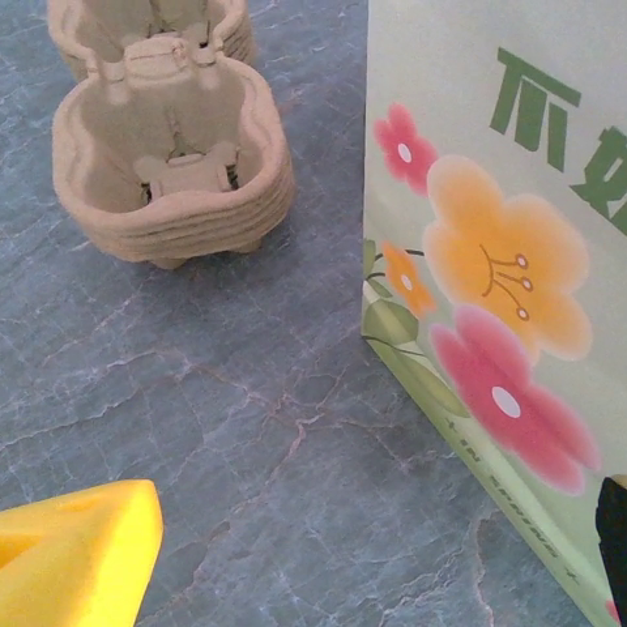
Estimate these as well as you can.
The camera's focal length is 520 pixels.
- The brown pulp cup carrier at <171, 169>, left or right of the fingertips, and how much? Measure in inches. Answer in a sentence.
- The lateral move that lines the hand up with the brown pulp cup carrier at <171, 169> is 4.4 in to the left.
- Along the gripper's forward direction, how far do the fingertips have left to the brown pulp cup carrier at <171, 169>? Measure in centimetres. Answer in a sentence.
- To be level with the brown pulp cup carrier at <171, 169>, the gripper must still advance 21.9 cm.
